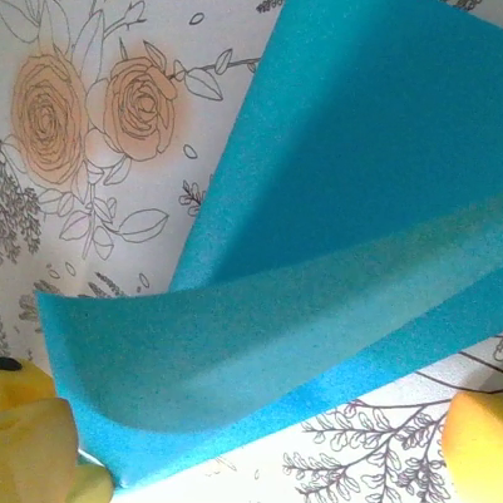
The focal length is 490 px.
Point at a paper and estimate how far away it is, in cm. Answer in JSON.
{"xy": [405, 221], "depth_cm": 8.6}
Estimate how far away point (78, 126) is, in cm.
14.1
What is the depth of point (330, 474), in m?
0.112
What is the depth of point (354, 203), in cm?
9.2
